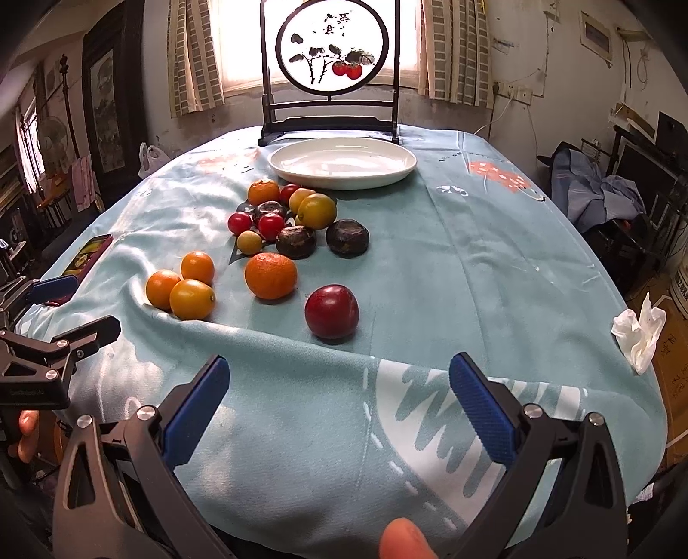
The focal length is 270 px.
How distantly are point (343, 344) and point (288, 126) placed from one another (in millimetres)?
659

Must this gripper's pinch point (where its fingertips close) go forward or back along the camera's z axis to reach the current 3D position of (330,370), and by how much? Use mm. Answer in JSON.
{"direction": "forward", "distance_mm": 24}

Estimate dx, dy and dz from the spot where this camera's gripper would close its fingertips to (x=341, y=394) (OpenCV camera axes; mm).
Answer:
(-1, 30, 16)

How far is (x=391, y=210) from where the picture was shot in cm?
33.5

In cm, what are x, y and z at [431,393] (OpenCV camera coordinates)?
(5.3, 6.6, 14.0)

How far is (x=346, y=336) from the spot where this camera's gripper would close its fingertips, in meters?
0.07

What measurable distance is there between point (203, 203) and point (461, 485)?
1.522 ft

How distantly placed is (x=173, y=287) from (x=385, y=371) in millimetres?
194

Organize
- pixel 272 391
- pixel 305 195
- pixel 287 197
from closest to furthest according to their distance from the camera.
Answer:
1. pixel 272 391
2. pixel 305 195
3. pixel 287 197

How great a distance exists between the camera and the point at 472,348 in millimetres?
177

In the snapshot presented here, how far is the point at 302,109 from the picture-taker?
3.677 ft

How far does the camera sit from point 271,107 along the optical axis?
1.938 feet

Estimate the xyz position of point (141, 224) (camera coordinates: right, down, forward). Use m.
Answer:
(-0.340, -0.097, 0.351)

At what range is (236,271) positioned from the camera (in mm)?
254

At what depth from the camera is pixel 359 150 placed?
1.655 feet

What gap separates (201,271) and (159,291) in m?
0.05

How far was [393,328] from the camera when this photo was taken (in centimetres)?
19.7

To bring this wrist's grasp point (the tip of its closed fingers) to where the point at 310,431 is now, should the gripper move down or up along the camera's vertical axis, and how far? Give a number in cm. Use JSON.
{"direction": "down", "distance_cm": 4.8}

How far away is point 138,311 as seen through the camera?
0.654ft

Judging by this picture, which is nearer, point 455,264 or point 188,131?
point 455,264

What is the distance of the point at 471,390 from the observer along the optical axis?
0.09 meters

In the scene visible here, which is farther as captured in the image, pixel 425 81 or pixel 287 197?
pixel 425 81

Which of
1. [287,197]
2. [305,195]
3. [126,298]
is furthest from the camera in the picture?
[287,197]

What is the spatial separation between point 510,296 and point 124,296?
403mm

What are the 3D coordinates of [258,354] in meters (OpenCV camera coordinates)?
(-0.053, 0.048, 0.162)

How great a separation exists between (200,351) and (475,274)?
0.824ft

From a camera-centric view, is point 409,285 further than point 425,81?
No
